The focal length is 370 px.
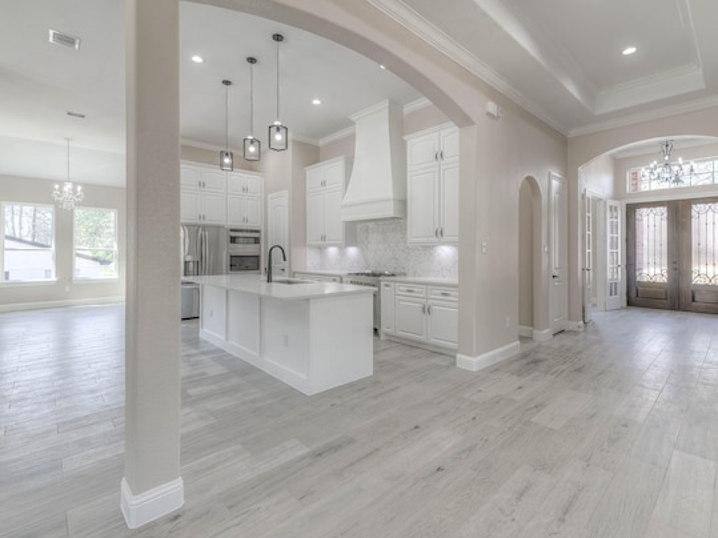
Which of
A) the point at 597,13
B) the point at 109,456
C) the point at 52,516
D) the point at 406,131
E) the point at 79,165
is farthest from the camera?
the point at 79,165

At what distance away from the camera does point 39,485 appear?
6.39 ft

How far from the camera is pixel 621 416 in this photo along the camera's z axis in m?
2.81

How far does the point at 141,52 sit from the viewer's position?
1583 mm

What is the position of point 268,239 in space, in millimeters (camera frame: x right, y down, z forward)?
(-1856, -617, 7429)

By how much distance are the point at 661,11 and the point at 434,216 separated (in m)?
2.77

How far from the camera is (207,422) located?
266 cm

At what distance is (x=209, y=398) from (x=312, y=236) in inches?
161

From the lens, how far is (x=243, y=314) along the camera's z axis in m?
4.14

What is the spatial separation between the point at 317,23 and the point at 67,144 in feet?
21.9

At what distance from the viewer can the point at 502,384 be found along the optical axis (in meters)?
3.47

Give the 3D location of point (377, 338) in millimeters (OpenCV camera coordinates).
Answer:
(257, 984, 5206)

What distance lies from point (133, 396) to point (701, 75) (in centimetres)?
603

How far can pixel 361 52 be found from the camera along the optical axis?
2813 millimetres

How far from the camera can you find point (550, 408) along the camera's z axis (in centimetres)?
295

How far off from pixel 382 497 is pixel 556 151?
17.4 feet

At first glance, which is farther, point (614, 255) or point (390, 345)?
point (614, 255)

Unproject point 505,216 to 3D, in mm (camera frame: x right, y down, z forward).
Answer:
(1693, -613, 4272)

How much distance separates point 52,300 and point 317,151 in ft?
22.8

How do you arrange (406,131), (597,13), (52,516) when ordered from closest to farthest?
(52,516)
(597,13)
(406,131)

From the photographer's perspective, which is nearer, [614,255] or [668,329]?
[668,329]

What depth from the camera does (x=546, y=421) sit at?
8.95ft

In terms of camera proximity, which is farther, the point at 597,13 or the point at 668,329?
the point at 668,329
